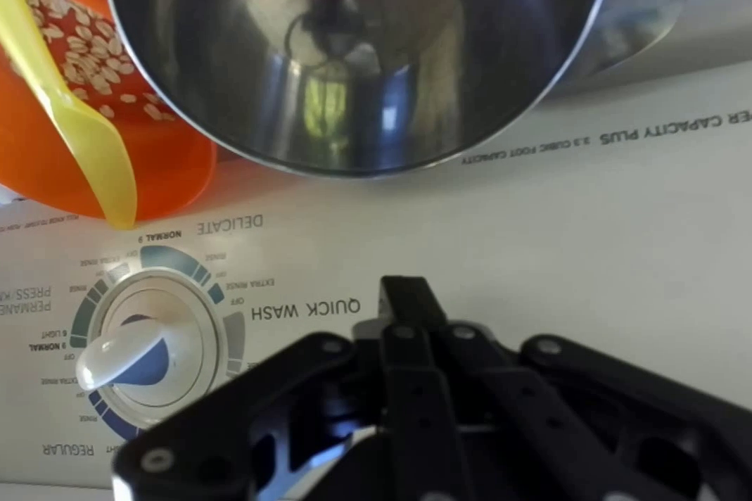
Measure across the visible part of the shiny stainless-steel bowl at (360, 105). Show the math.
True size ≈ 11.3 cm
Opposite edges: (154, 89), (549, 89)
Size in the image = 549 - 154 = 395 px
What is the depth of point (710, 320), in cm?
16.4
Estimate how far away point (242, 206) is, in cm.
22.4
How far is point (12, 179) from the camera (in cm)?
23.1
